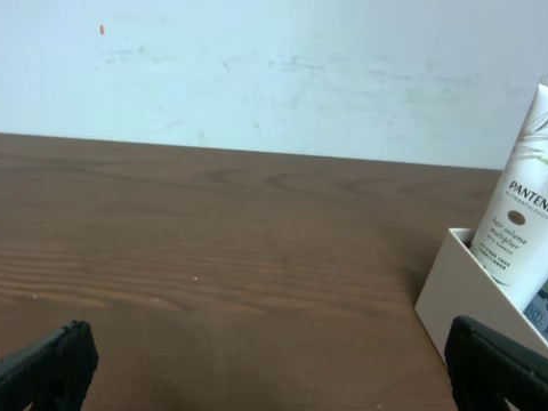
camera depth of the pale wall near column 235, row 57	54.3 cm
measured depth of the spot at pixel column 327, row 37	53.5 cm
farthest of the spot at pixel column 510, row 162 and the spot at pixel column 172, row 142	the spot at pixel column 172, row 142
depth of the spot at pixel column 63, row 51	52.6 cm
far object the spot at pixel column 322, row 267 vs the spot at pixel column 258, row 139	the spot at pixel column 258, row 139
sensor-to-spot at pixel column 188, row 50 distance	53.5 cm
